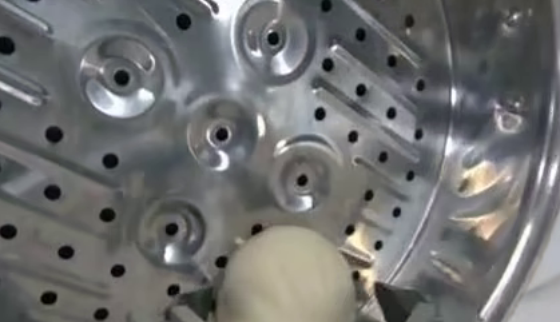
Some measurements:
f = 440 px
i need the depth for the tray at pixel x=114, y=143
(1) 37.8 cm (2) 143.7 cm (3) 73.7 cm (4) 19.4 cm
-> 4
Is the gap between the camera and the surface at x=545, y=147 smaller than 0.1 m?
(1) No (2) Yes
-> 1
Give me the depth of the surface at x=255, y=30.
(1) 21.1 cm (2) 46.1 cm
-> 1
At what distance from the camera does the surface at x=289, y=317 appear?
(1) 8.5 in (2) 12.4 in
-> 1
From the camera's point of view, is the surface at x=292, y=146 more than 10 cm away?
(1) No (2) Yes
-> 2
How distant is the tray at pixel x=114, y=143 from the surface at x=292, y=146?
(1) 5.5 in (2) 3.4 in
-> 2
